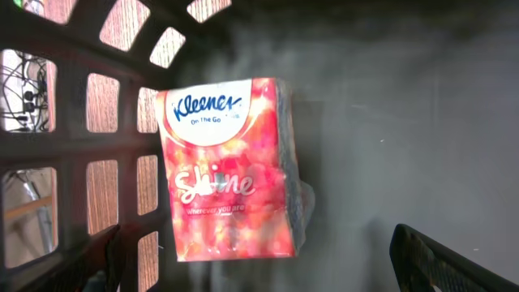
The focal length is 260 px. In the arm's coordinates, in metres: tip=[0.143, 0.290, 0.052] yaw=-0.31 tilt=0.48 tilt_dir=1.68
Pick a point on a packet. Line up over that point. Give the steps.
Packet: at (242, 205)
Going straight down, the gripper lands at: (258, 237)
Error right in the picture ≈ -0.007 m
Error up in the picture ≈ 0.011 m
Picture right, in the arm's axes = (cos(yaw), sin(yaw)) = (cos(-0.31), sin(-0.31)) = (0.952, -0.305)
Picture up, in the arm's axes = (-sin(yaw), cos(yaw)) = (0.305, 0.952)
Move = error right × picture right + error up × picture up = -0.007 × (0.952, -0.305) + 0.011 × (0.305, 0.952) = (-0.003, 0.013) m
Goal = tip + move = (0.143, 0.290) + (-0.003, 0.013) = (0.140, 0.303) m
Distance to move = √((-0.003)² + 0.013²) = 0.013 m
Lined up already (within 0.02 m)? 0.013 < 0.02, so yes
